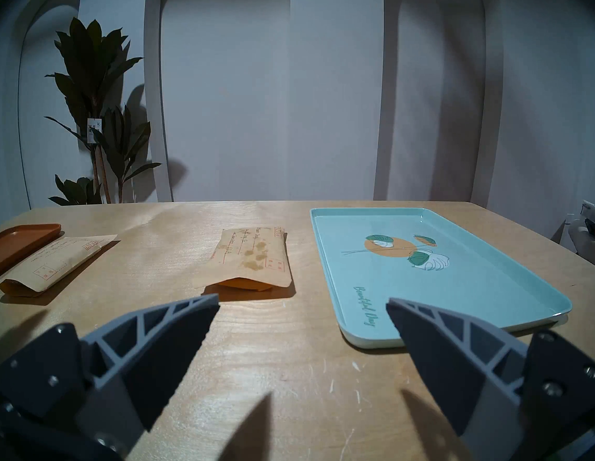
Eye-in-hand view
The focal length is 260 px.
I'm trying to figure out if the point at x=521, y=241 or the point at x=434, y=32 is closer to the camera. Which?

the point at x=521, y=241

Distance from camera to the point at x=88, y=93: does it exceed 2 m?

no

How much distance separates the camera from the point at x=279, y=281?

0.24 m

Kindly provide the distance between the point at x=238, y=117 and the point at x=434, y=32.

1.38 m

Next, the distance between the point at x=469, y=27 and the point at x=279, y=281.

2.16 m

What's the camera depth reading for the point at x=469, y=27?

1.36 m

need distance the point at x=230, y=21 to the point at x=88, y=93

0.89 m

